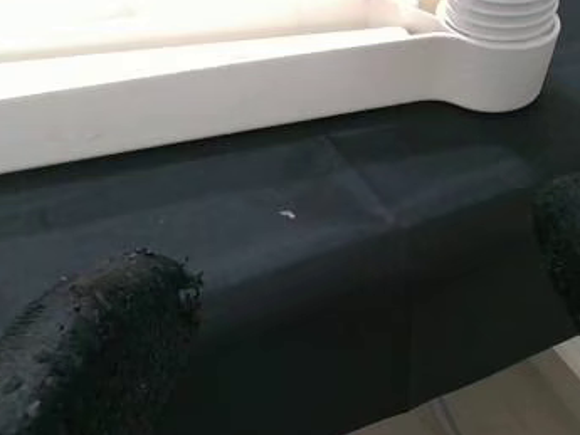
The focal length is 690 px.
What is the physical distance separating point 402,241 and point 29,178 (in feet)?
0.451

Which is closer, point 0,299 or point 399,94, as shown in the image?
point 0,299

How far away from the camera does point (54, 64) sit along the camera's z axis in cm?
26.1

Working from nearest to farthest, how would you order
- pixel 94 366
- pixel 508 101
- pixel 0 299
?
pixel 94 366
pixel 0 299
pixel 508 101

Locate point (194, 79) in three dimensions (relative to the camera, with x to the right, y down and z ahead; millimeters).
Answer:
(-34, -50, 251)

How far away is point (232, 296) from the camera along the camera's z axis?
8.41 inches

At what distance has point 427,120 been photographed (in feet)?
0.890

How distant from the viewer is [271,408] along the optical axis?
0.774 feet

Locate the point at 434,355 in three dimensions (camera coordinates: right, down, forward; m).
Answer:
(0.053, 0.051, 0.250)

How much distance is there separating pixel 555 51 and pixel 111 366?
28.4 cm

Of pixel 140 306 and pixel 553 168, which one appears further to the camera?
pixel 553 168

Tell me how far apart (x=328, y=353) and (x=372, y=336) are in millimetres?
16

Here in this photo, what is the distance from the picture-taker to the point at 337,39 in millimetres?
272

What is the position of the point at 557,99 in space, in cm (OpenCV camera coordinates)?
(11.1, -4.9, 27.7)

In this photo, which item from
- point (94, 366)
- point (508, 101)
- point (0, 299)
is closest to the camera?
point (94, 366)

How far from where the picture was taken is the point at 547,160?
25.0 cm

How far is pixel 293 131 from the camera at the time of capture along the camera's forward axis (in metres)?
0.270

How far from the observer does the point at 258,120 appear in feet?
0.871

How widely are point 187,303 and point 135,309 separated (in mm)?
17

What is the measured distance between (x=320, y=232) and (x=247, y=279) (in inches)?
1.16

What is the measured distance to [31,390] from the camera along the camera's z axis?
0.065 metres

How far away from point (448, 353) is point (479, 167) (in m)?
0.070

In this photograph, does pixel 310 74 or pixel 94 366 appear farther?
pixel 310 74
